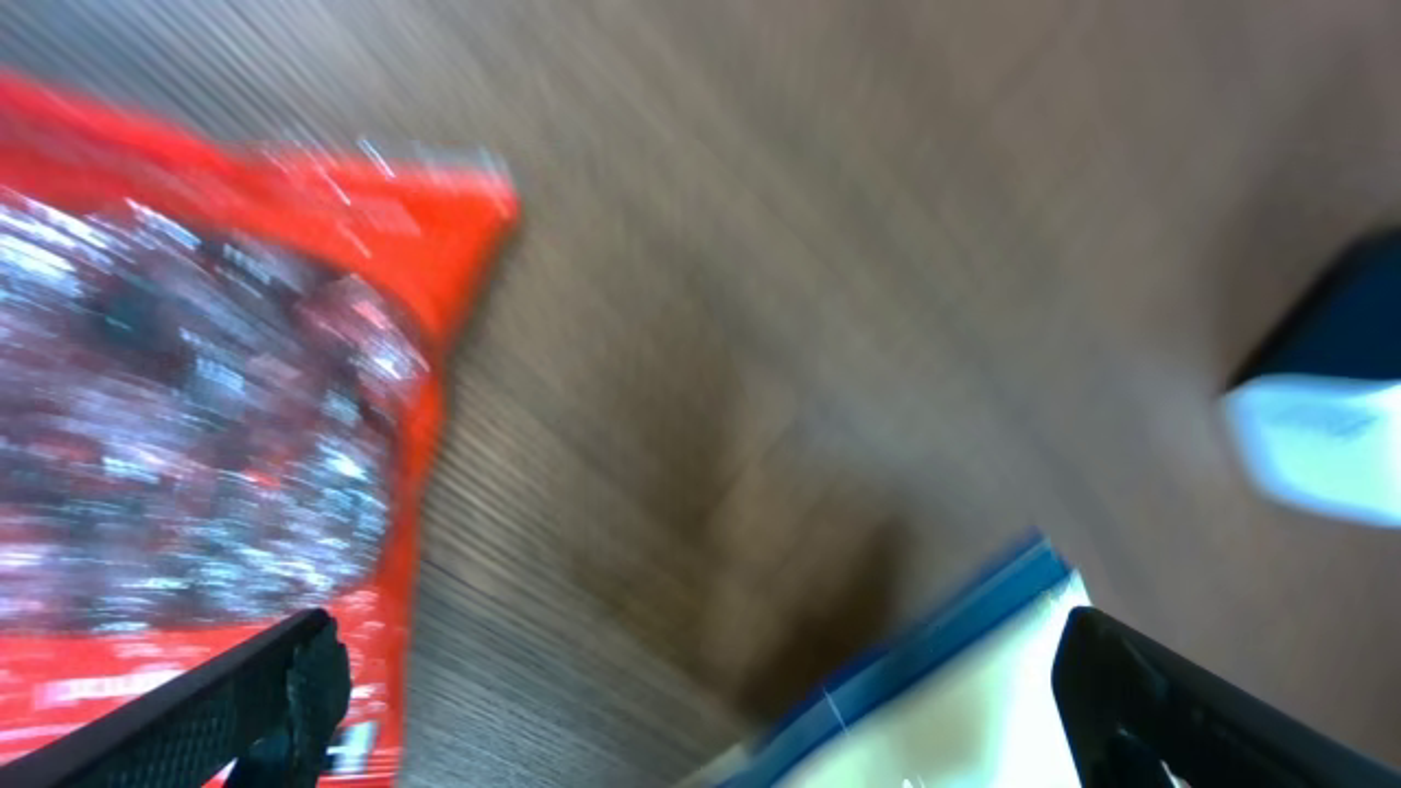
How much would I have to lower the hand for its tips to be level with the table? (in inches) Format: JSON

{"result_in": 3.9}

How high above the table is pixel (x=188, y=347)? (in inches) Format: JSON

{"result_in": 1.3}

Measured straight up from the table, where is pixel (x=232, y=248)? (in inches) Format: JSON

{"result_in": 1.2}

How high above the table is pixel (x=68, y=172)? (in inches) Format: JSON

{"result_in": 1.3}

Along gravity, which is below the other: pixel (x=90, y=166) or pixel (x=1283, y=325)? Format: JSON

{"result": "pixel (x=1283, y=325)"}

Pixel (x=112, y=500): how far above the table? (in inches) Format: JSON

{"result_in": 1.4}

